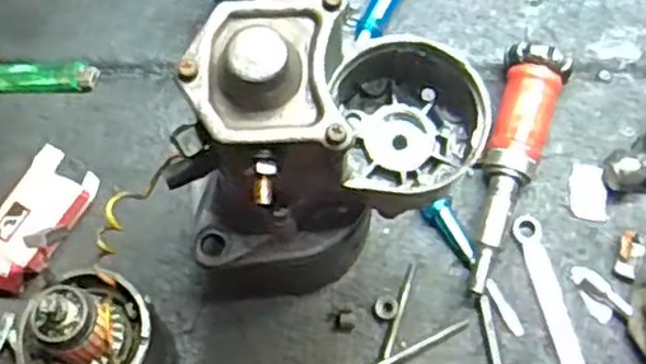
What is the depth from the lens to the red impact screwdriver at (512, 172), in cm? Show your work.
Edge pixels: (555, 48), (471, 294)
True size across the view ≈ 18.2 cm
Apparent size = √((555 - 471)² + (294 - 48)²) = 260 px
Focal length ≈ 800 px
Depth = focal length · true size / apparent size = 800 · 18.2 / 260 = 56.0 cm
